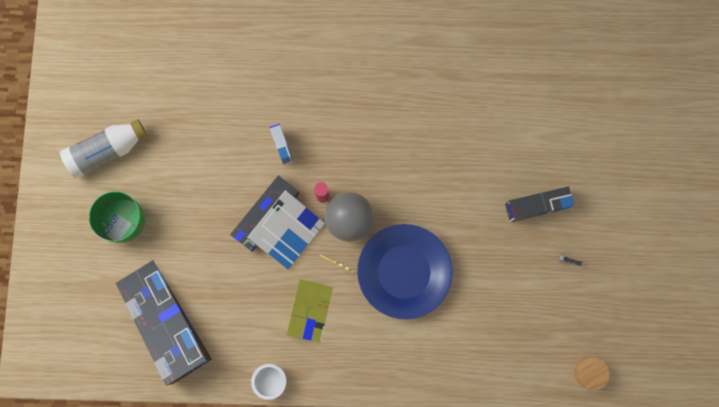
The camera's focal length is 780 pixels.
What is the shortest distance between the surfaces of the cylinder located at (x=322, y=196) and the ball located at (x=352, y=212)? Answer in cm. 1 cm.
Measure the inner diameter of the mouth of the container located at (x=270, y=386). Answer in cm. 4 cm.
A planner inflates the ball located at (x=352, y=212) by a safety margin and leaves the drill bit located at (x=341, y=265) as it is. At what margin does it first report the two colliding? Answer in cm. 4 cm.
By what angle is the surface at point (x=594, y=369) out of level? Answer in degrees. 0°.
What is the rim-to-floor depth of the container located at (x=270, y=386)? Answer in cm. 2 cm.
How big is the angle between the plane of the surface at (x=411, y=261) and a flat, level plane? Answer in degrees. 0°.
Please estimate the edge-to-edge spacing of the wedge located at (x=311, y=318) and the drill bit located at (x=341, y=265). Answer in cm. 3 cm.
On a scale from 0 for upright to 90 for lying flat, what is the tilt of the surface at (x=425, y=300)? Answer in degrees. 61°.
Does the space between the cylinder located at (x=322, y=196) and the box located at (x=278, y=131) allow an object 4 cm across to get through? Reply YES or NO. YES.
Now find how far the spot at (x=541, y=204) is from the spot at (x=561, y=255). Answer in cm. 8 cm.
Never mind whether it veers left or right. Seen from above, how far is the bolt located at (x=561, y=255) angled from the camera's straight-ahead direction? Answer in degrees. 76°.
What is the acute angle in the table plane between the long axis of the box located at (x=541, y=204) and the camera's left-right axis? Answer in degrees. 13°.
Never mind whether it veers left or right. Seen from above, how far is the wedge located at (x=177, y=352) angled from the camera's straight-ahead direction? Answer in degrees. 34°.
